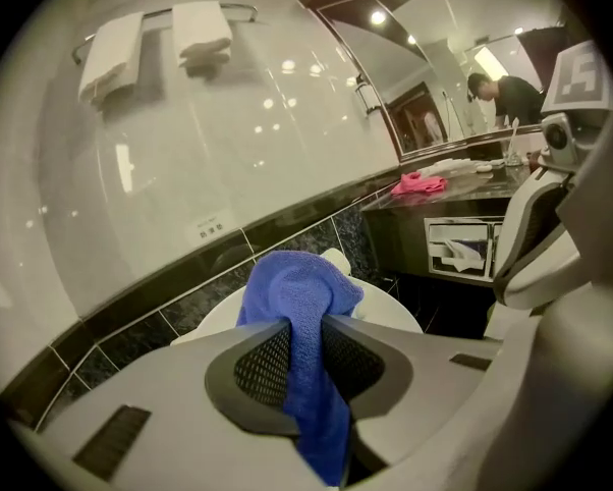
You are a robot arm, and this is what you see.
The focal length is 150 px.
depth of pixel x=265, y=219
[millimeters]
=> approximately 324 mm
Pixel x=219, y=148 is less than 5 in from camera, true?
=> no
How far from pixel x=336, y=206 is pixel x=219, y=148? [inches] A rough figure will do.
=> approximately 13 in
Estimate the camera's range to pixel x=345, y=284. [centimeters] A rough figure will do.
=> approximately 11 cm
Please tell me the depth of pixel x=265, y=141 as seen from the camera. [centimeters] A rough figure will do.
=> approximately 31 cm
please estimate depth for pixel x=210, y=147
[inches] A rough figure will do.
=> approximately 10 in
